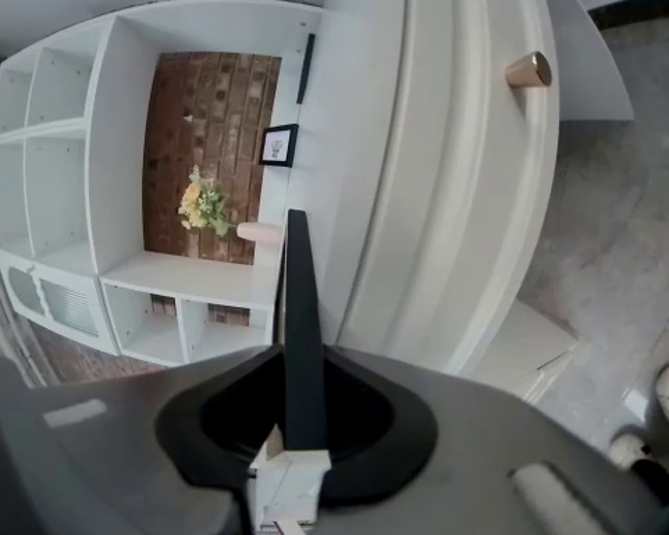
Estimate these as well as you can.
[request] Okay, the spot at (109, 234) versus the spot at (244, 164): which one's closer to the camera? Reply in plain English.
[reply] The spot at (109, 234), I think.
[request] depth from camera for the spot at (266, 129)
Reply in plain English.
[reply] I'd estimate 51.0 centimeters.
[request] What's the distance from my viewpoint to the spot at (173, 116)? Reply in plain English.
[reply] I'd estimate 46.8 centimeters.
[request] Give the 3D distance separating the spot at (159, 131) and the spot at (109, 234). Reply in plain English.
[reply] I'd say 39.4 centimeters.
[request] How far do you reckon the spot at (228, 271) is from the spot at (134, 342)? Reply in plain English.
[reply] ~40.8 centimeters
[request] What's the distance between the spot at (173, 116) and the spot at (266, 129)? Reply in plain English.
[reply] 36.1 centimeters or so.
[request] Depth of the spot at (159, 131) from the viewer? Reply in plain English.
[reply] 47.2 centimeters.
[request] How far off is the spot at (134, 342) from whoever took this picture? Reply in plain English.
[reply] It's 48.6 centimeters away.
